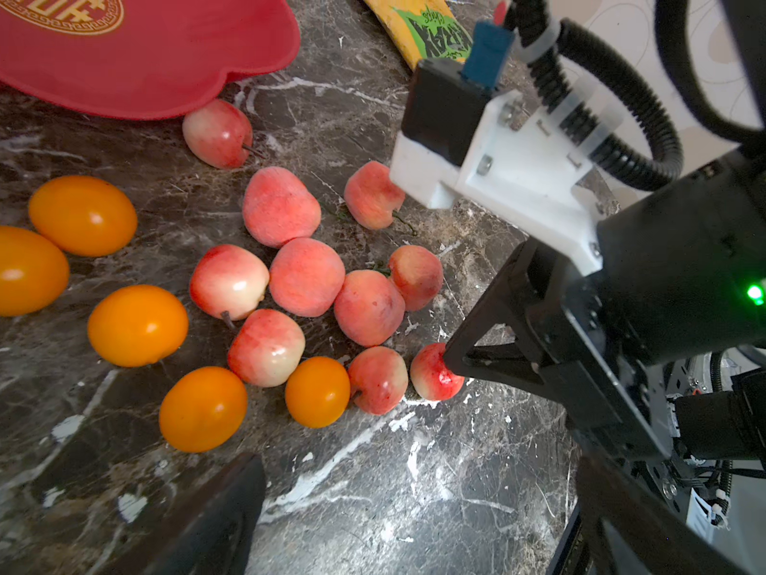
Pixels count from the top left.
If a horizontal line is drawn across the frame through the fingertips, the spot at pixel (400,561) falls below it.
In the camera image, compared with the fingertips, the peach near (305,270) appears higher.
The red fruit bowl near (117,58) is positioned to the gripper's left.
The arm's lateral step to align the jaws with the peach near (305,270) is 5.8 centimetres left.
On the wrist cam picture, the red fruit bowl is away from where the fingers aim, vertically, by 11.5 centimetres up.
